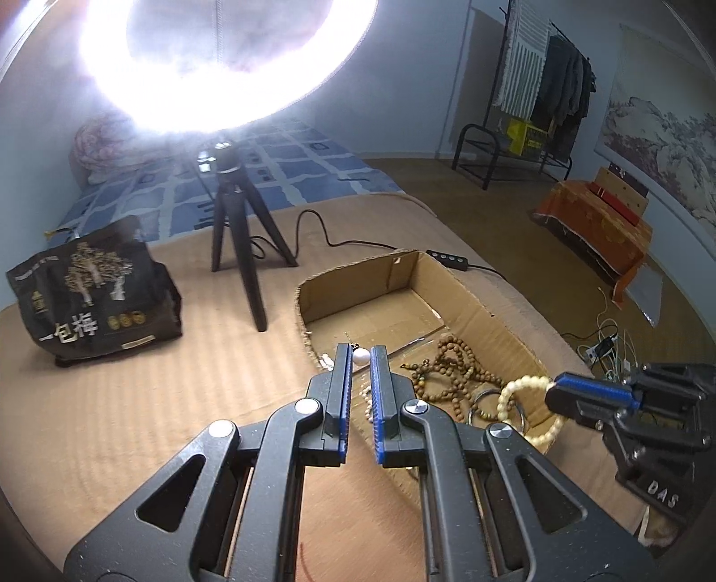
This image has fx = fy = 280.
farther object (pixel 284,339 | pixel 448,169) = pixel 448,169
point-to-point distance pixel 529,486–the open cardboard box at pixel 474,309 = 25.0 centimetres
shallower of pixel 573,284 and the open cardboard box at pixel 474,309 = the open cardboard box at pixel 474,309
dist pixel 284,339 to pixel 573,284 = 126.9 centimetres
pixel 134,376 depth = 21.9 centimetres
